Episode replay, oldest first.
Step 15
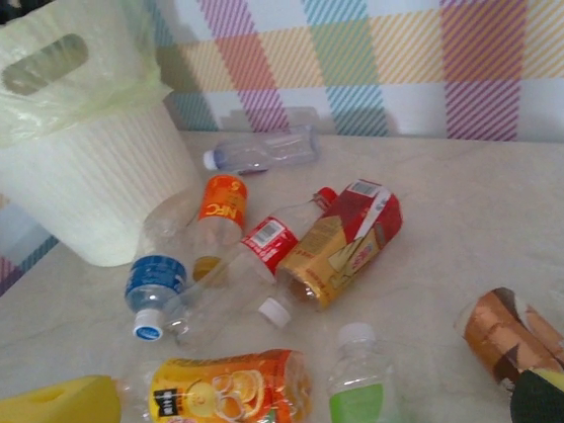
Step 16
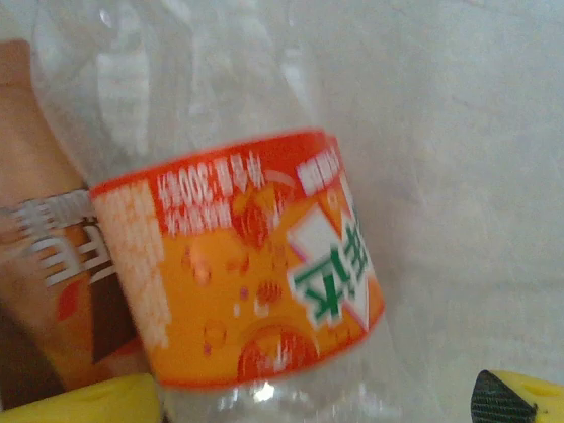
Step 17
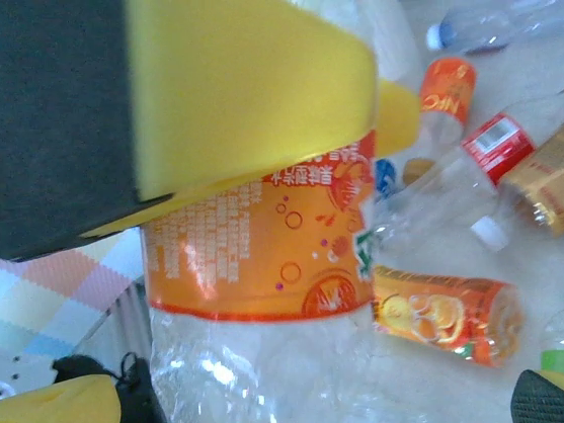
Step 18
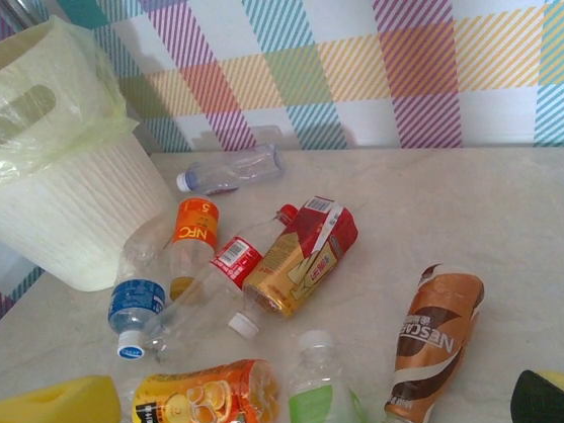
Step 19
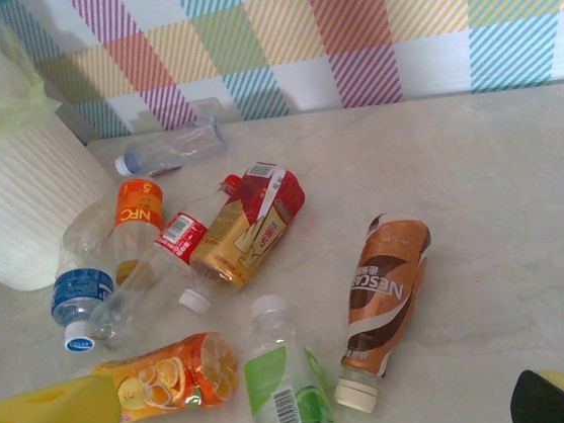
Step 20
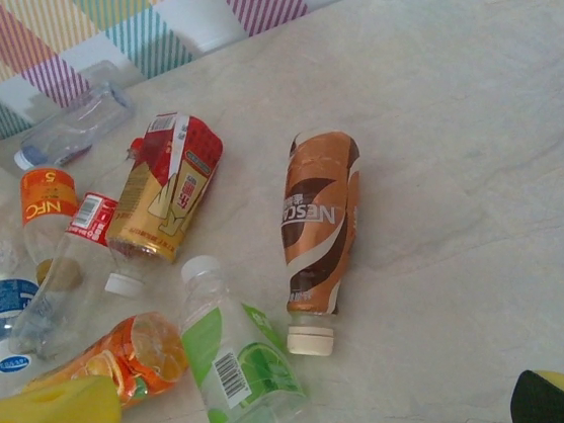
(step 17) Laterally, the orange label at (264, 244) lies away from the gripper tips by 1.0 centimeters left.
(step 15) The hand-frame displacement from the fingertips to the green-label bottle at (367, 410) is 3.8 centimeters right, 15.2 centimeters down and 12.8 centimeters forward.
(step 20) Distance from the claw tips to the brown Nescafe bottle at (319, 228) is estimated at 18.9 centimeters.
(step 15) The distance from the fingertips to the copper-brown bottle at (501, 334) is 23.2 centimeters.
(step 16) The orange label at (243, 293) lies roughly 4.0 centimeters from the fingertips.
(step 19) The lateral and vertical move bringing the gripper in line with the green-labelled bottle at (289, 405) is 1.7 centimeters left and 15.9 centimeters down.
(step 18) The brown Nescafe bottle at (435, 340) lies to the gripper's right.
